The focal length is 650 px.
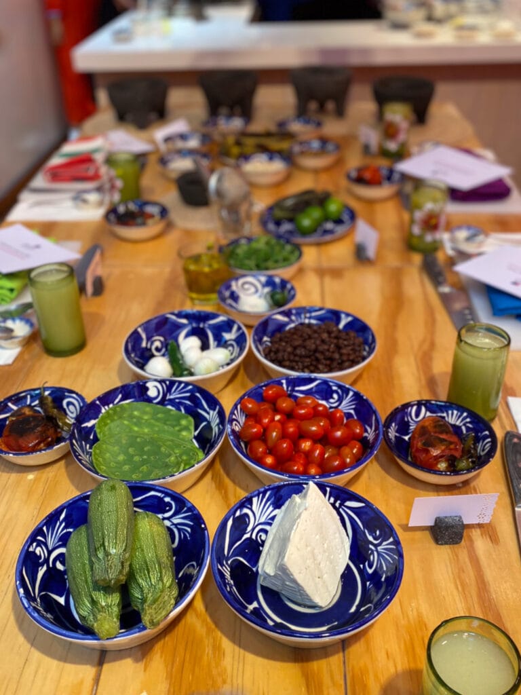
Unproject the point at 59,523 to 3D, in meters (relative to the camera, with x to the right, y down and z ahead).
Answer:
(-0.32, 0.28, 1.03)

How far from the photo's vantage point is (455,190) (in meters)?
2.30

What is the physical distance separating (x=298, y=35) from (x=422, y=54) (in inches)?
30.5

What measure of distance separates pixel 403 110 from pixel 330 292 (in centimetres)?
127

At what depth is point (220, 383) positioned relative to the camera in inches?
55.4

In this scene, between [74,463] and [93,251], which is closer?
[74,463]

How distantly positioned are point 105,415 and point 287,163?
63.8 inches

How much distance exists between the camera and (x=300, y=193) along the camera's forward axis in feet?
7.18

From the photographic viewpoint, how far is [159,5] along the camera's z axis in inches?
185

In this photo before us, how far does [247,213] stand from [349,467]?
3.98 feet

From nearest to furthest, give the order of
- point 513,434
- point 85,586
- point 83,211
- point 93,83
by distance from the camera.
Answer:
point 85,586 → point 513,434 → point 83,211 → point 93,83

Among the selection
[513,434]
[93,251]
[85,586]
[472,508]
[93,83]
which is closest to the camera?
[85,586]

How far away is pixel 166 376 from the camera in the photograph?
1.39 meters

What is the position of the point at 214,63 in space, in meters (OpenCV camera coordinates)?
(-0.26, -1.56, 3.56)

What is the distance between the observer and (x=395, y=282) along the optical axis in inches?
73.3

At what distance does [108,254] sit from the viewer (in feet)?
6.74

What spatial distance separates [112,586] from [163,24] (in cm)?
408

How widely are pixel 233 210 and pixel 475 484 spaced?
1.23 meters

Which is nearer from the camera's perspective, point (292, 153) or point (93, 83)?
point (292, 153)

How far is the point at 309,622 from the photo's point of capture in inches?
36.7

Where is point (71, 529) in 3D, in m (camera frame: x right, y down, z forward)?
(-0.30, 0.29, 1.04)

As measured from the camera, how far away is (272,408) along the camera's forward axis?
1257mm

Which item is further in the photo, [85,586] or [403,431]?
[403,431]
